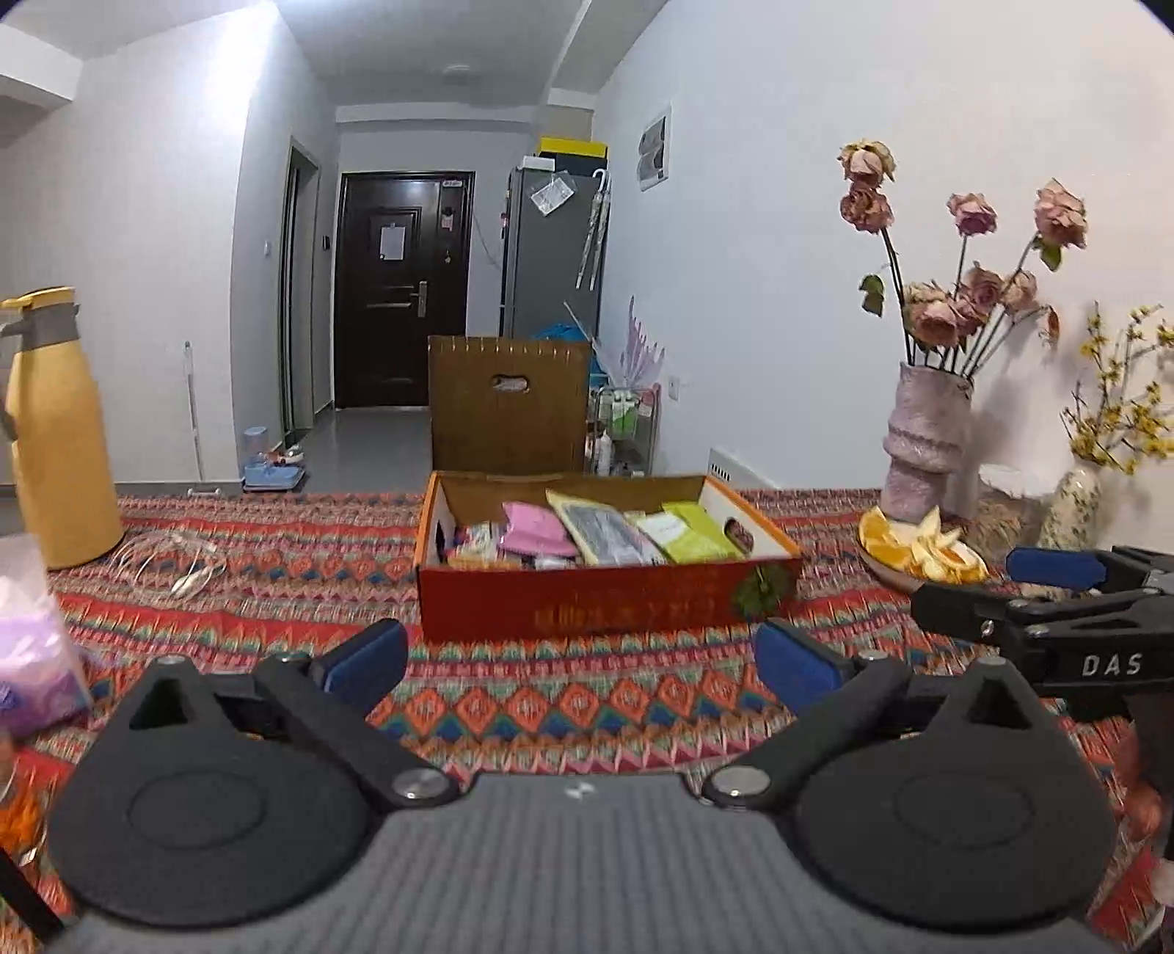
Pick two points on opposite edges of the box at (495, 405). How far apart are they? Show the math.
True span ≈ 36.9 cm
Endpoints: (430, 402), (586, 410)
Span in the image = √((586 − 430)² + (410 − 402)²) = 156 px
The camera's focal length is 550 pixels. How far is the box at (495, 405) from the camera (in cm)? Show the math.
Depth = focal length × true span / span in the image = 550 × 36.9 / 156 = 130.1 cm
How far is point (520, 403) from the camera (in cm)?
127.5
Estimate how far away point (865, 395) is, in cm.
101.3
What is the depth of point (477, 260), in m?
4.35
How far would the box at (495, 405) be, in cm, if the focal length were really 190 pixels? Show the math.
Depth = focal length × true span / span in the image = 190 × 36.9 / 156 = 44.9 cm
